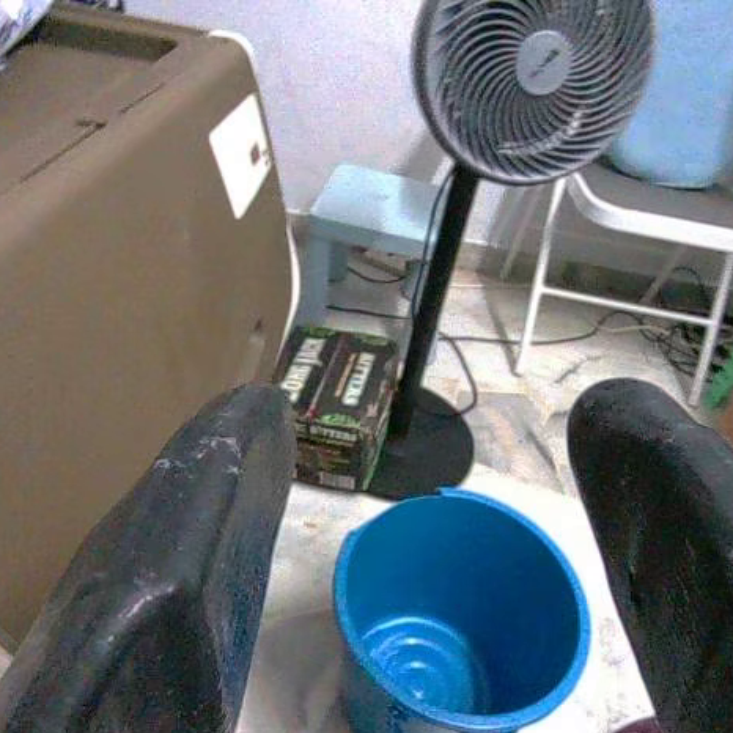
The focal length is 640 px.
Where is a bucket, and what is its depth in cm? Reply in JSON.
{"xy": [460, 604], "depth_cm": 87.6}
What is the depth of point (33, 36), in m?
0.386
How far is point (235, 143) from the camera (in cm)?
37.5
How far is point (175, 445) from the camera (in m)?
0.074
